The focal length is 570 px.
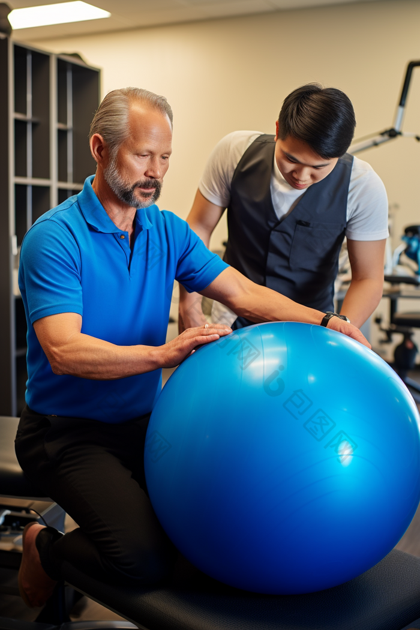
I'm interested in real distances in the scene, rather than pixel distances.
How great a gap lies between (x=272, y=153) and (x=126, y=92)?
52 centimetres

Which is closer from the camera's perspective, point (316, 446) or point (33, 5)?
point (316, 446)

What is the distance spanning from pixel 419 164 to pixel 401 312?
120cm

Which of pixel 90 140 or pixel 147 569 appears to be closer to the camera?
pixel 147 569

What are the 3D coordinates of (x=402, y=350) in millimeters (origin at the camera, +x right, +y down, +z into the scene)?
(1230, 228, 3648)

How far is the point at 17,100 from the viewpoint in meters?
3.11

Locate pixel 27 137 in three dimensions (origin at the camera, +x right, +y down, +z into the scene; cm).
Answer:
(-99, -97, 312)

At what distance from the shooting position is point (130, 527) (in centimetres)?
107

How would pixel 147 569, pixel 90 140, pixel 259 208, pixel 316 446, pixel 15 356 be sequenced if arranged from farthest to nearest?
1. pixel 15 356
2. pixel 259 208
3. pixel 90 140
4. pixel 147 569
5. pixel 316 446

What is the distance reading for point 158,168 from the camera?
3.97ft

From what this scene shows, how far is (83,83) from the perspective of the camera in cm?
341

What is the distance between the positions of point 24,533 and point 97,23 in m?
4.54

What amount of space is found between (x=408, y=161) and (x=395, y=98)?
18.1 inches

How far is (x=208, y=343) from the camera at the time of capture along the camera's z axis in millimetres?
1059

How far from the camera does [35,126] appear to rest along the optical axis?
3119 mm

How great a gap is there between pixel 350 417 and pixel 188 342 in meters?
0.35

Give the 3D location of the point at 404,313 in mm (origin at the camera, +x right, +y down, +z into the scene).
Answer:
(1253, -10, 3672)

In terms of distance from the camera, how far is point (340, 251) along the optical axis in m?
1.70

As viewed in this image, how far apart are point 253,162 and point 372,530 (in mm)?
1047

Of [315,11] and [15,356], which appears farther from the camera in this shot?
[315,11]

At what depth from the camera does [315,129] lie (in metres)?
1.25

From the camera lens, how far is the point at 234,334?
3.33 ft

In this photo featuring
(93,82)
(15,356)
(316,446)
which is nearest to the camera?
(316,446)
